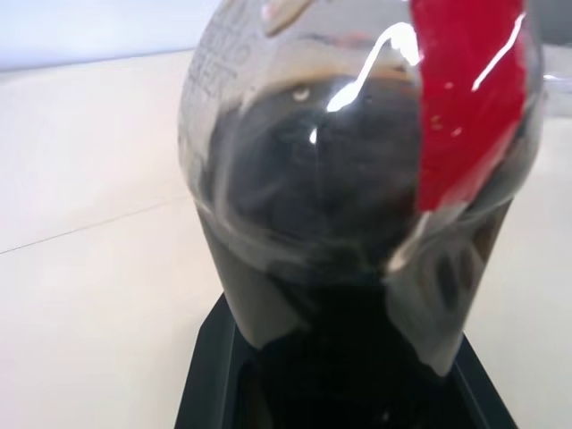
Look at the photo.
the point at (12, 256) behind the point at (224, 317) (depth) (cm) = 13.1
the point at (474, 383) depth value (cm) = 6.1
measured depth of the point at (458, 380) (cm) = 6.3
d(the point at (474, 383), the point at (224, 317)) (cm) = 4.7
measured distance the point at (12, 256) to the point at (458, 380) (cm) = 23.5
